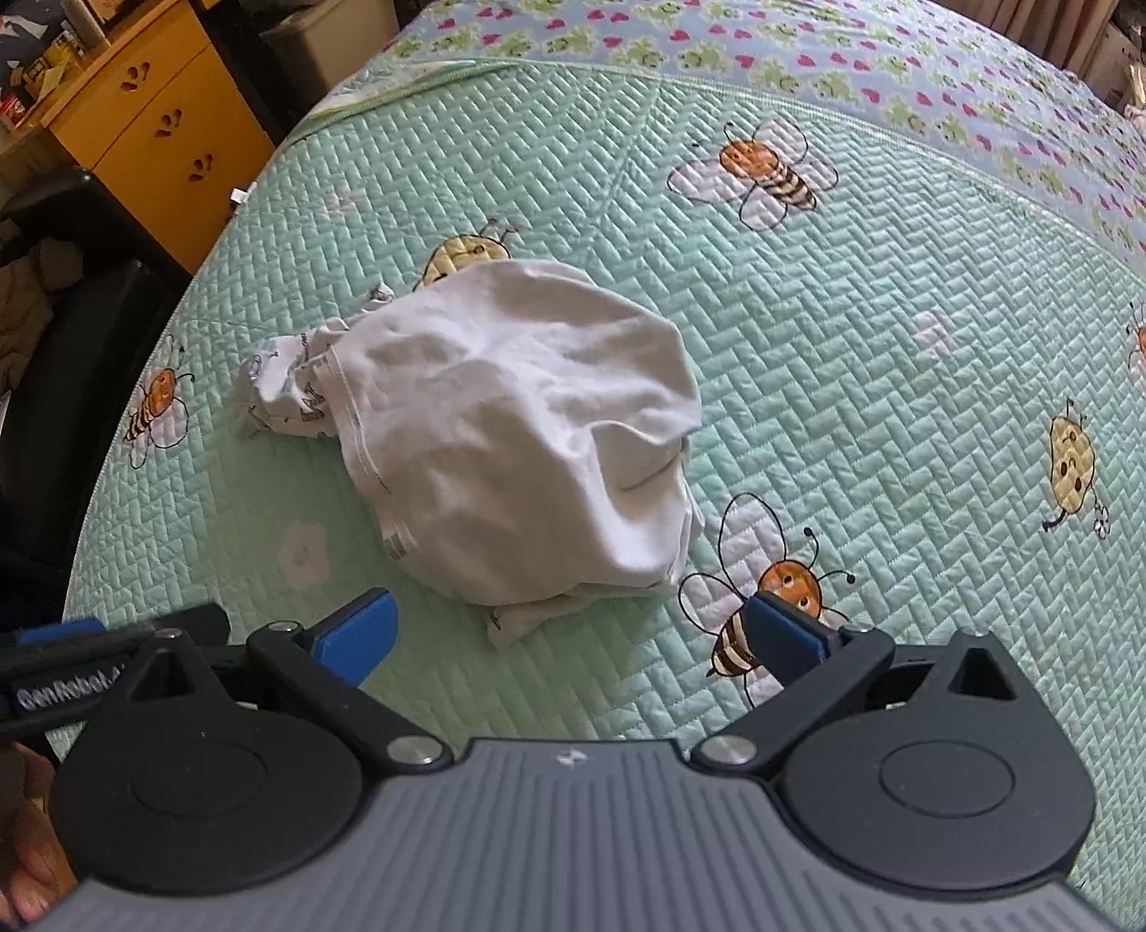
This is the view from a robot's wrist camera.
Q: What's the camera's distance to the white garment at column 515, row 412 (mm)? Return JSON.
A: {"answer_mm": 291}
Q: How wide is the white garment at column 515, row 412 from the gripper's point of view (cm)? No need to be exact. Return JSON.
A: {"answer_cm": 21}
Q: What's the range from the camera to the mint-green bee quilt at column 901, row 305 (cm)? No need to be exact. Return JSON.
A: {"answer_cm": 38}
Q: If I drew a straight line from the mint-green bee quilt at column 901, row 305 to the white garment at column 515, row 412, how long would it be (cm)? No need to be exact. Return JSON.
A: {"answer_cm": 34}
